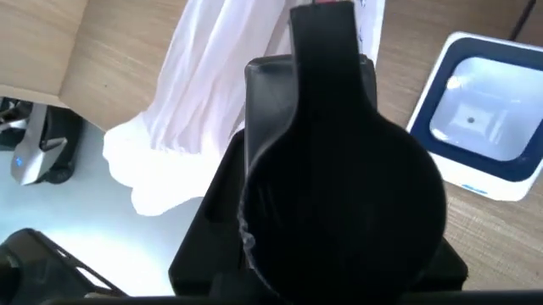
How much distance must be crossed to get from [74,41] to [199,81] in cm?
36.8

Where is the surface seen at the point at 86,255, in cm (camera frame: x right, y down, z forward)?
(-98.0, 55.9, 146.9)

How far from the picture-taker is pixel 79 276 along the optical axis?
43.1cm

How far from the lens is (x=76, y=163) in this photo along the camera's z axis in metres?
1.577

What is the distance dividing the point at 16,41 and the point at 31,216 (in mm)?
1699

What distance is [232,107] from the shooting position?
0.329 meters

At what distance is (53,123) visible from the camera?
1.429 m

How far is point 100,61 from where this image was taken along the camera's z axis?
476mm

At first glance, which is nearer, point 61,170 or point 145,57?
point 145,57

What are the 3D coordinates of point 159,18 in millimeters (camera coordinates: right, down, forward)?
(-174, -209, 433)

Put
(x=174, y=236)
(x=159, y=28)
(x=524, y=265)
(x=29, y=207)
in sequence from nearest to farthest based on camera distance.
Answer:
(x=524, y=265) < (x=159, y=28) < (x=174, y=236) < (x=29, y=207)

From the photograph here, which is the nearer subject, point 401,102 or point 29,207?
point 401,102

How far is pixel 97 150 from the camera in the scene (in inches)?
59.98

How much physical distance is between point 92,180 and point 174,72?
1.523 m

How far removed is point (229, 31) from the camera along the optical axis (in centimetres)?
29.4

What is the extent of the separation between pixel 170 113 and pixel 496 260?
35.0 cm

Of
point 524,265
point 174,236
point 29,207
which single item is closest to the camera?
point 524,265

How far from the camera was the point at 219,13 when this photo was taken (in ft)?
0.919

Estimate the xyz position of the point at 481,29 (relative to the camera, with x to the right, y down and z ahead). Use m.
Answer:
(0.205, -0.119, 0.268)

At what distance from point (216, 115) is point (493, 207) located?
0.965 feet

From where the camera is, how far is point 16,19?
430 millimetres

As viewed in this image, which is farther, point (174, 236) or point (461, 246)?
point (174, 236)

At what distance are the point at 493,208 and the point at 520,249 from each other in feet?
0.128
